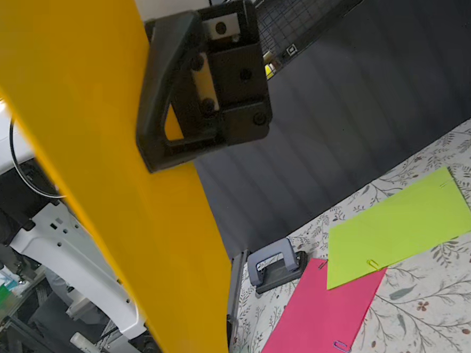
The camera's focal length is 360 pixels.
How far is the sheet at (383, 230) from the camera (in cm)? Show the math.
True size ≈ 20.7 cm
Opposite edges: (329, 254), (463, 196)
Size in the image = √((463 - 329)² + (254 - 196)²) = 146 px
Distance = focal length · true size / size in the image = 360 · 20.7 / 146 = 51.0 cm
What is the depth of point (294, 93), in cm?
66.4
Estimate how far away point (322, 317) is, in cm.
49.8
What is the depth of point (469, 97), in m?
0.641
